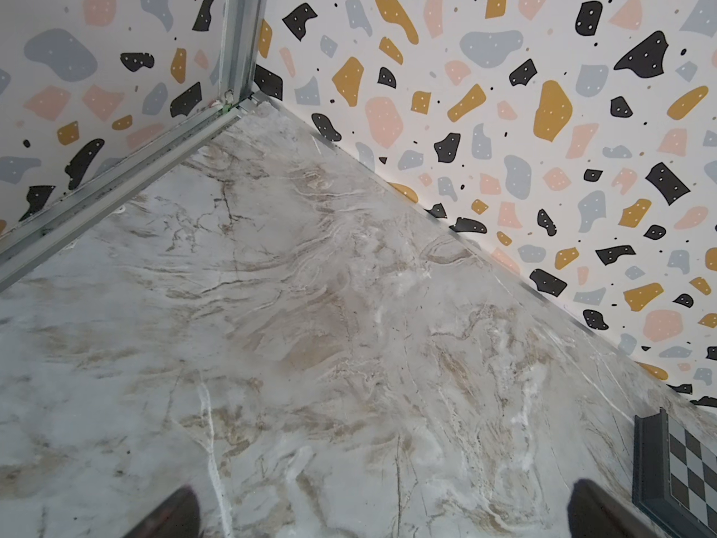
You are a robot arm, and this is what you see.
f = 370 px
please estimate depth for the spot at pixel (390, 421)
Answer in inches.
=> 13.6 inches.
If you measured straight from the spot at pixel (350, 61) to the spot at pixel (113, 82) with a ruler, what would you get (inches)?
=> 10.0 inches.
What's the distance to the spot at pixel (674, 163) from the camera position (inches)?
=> 16.1 inches.
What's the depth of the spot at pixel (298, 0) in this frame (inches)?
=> 18.2 inches.
